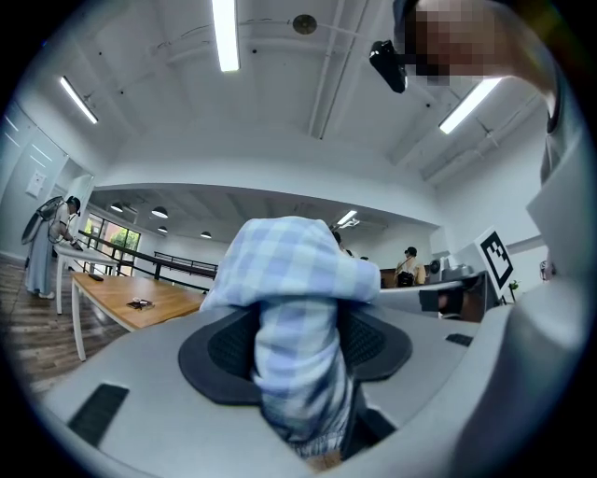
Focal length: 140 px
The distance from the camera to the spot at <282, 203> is 5361 mm.
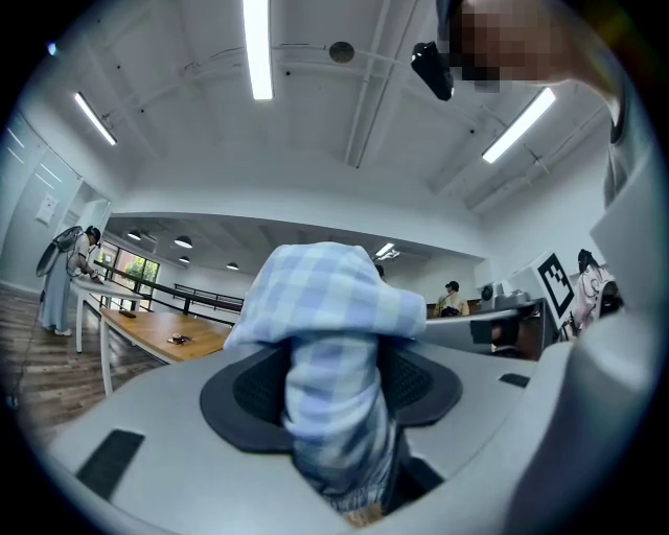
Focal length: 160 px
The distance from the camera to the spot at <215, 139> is 2135 mm.
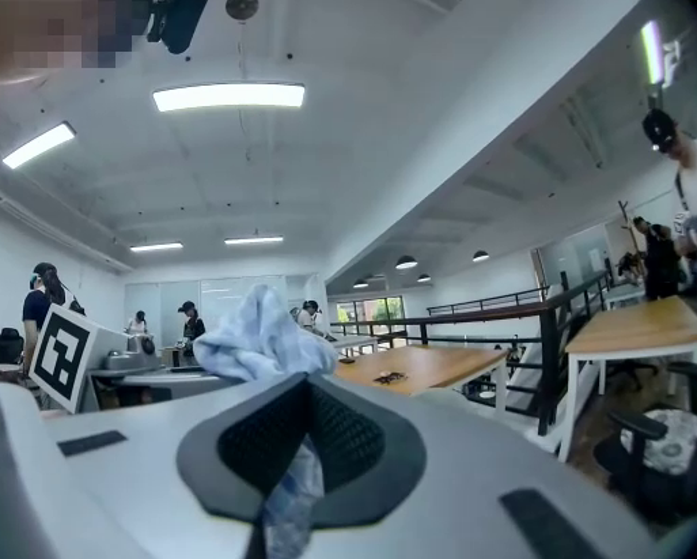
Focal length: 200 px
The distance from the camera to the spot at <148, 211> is 3089 mm.
